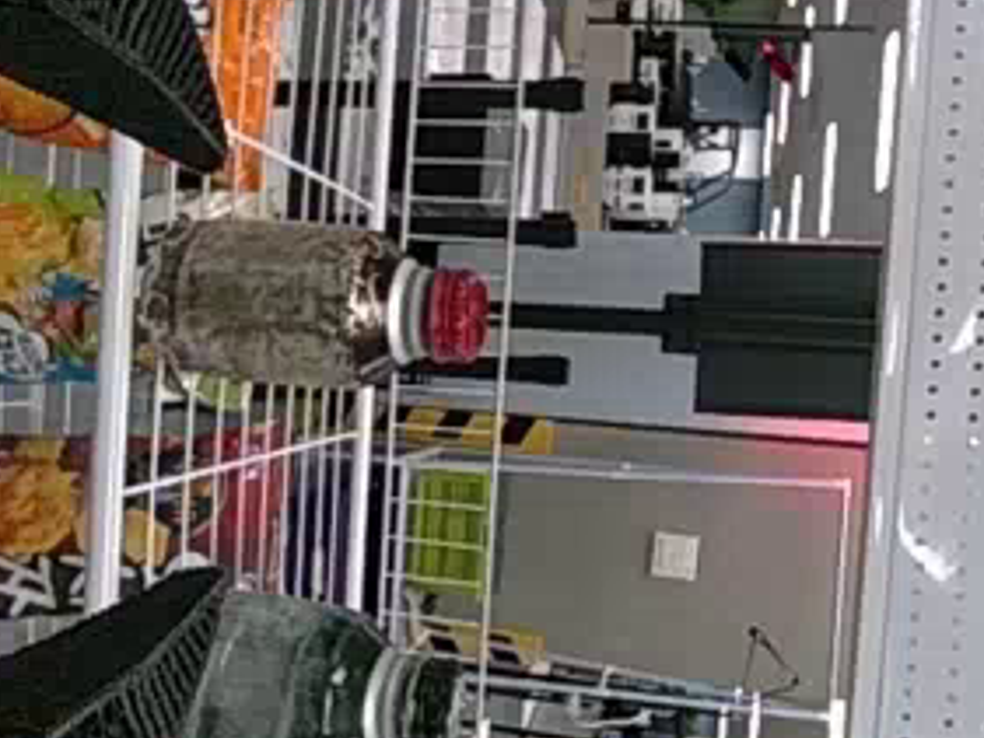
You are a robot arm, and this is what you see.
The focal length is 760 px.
Does the red-capped bottle located at <271, 302> surpass 8 centimeters in width? (Y/N)
N
Tell me how long the red-capped bottle located at <271, 302> is, end to end. (in centimeters)
13.6 centimeters
Which is closer to the camera if you compare the red-capped bottle located at <271, 302> and the green snack bag?
the red-capped bottle
i need the depth for the red cap
(in centimeters)
29.3 centimeters
For this image, determine the depth of the black-capped bottle located at <288, 687>. (in centimeters)
30.1 centimeters
